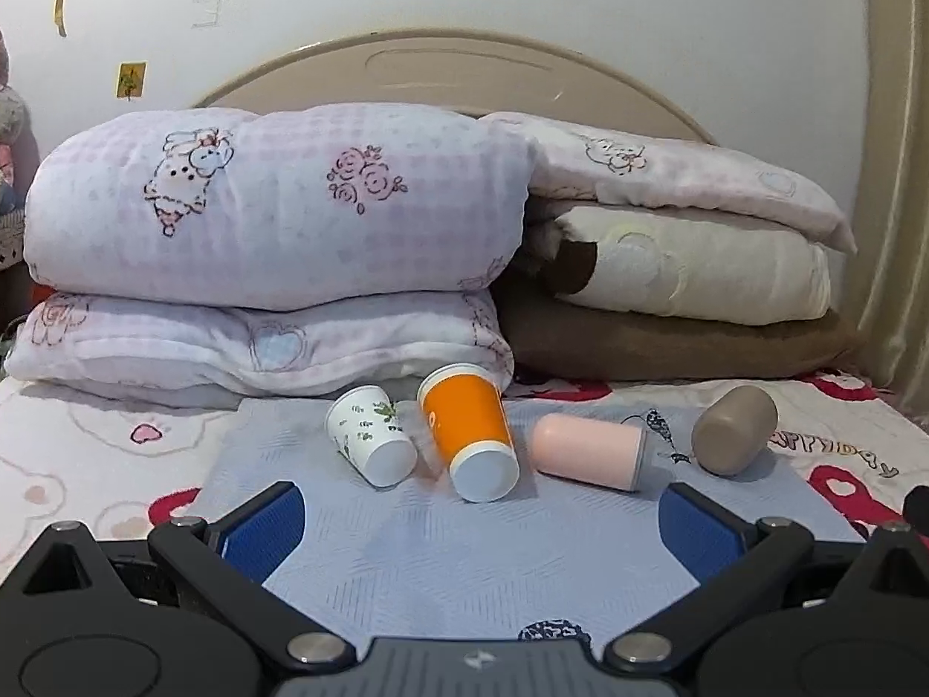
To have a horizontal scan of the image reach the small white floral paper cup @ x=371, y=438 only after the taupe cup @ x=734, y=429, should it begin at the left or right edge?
right
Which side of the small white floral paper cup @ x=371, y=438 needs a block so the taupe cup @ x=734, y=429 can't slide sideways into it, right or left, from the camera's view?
right
